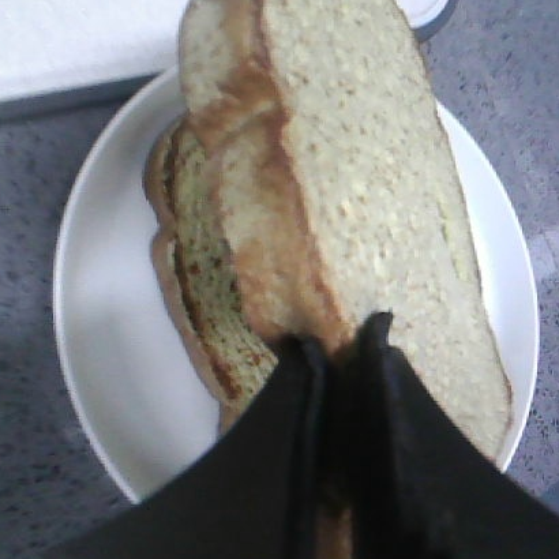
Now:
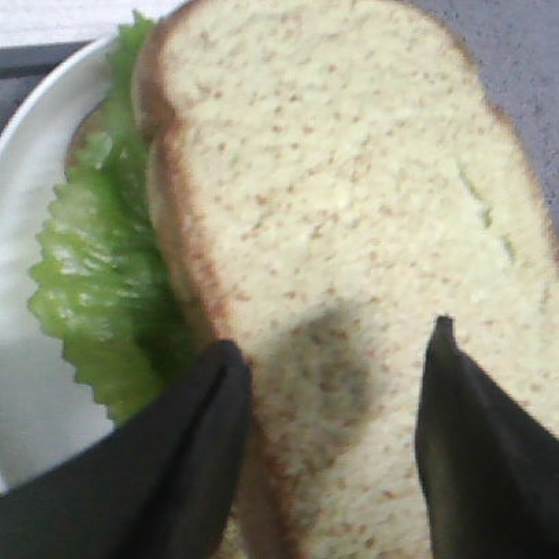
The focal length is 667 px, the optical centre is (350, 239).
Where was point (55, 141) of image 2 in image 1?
[132, 159]
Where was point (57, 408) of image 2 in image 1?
[136, 371]
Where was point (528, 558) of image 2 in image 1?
on the gripper
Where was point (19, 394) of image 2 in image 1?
[106, 360]
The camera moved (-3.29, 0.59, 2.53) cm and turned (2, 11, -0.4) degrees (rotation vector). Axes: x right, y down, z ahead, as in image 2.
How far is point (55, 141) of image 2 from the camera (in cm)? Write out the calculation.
Same point in image 1: (132, 159)
Lens distortion: small
With the camera's turn undone = (132, 159) rotated by (-2, -11, 0.4) degrees = (-19, 175)
Parallax in x = -19 - 55 = -74 px
Pixels from centre = -19 - 350 = -369 px
Depth = (focal length * move right - pixels from centre * move ahead) / parallax = (667 * (-3.29) - (-369) * 2.53) / (-74) = (-2194.43 - (-933.57)) / (-74) = -1260.86 / (-74) = 17.0 cm
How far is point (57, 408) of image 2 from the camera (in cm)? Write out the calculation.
Same point in image 1: (136, 371)
Lens distortion: small
With the camera's turn undone = (136, 371) rotated by (-2, -11, 0.4) degrees = (-20, 406)
Parallax in x = -20 - 57 = -77 px
Pixels from centre = -20 - 350 = -370 px
Depth = (focal length * move right - pixels from centre * move ahead) / parallax = (667 * (-3.29) - (-370) * 2.53) / (-77) = (-2194.43 - (-936.1)) / (-77) = -1258.33 / (-77) = 16.3 cm
